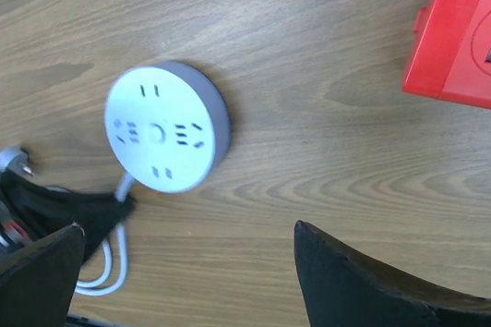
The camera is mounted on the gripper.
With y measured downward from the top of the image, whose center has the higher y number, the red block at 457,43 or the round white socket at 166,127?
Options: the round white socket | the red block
the round white socket
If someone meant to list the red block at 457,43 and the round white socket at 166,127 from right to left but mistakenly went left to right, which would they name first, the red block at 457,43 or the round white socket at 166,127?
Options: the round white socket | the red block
the round white socket
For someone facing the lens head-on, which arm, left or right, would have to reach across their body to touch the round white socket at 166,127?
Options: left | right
left
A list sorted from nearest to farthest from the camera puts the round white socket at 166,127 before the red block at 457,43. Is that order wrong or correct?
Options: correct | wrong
wrong
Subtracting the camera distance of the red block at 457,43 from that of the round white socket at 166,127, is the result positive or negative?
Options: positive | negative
positive
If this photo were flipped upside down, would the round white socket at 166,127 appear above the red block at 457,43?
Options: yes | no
yes
